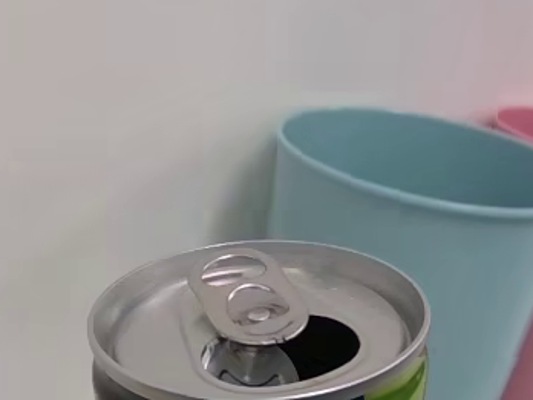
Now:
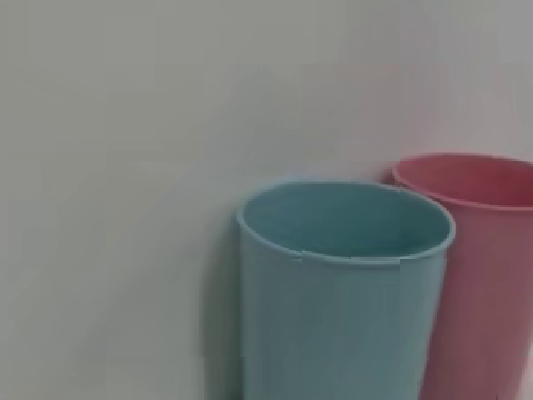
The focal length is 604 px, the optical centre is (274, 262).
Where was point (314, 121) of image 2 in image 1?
[406, 25]
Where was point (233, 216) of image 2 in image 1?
[272, 133]
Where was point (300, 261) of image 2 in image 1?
[360, 194]
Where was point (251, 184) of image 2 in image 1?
[306, 96]
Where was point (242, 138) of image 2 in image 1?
[303, 26]
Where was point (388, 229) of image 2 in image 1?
[483, 187]
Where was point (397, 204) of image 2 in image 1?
[502, 154]
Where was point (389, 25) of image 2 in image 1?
out of view
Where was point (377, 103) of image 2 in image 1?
[493, 19]
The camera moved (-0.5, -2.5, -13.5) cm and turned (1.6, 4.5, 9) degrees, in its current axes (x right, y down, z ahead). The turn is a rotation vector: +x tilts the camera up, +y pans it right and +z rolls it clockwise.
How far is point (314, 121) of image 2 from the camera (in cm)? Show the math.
Match in image 1: (406, 25)
Lens distortion: small
Corrected for the turn = (406, 25) rotated by (-1.6, -4.5, -9) degrees = (320, 33)
Shift in y = 33 - 121 = -88 px
Pixels from centre = 33 - 262 = -229 px
Depth = (focal length * move down - pixels from centre * move ahead) / shift = (604 * (-2.5) - (-229) * (-13.5)) / (-88) = (-1510 - 3091.5) / (-88) = -4601.5 / (-88) = 52.3 cm
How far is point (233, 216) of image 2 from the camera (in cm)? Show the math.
Match in image 1: (272, 133)
Lens distortion: small
Corrected for the turn = (272, 133) rotated by (-1.6, -4.5, -9) degrees = (206, 156)
Shift in y = 156 - 216 = -60 px
Pixels from centre = 156 - 262 = -106 px
Depth = (focal length * move down - pixels from centre * move ahead) / shift = (604 * (-2.5) - (-106) * (-13.5)) / (-60) = (-1510 - 1431) / (-60) = -2941 / (-60) = 49.0 cm
